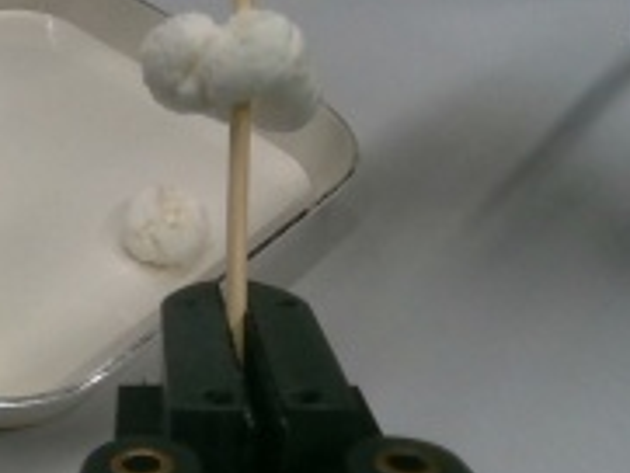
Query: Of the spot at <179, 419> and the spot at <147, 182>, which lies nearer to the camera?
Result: the spot at <179, 419>
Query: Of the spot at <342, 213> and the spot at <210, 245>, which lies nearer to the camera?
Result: the spot at <210, 245>
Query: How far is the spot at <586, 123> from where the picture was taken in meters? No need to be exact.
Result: 0.31 meters
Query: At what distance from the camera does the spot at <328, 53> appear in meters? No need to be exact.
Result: 0.30 meters
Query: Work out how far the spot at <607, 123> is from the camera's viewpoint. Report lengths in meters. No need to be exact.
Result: 0.32 meters
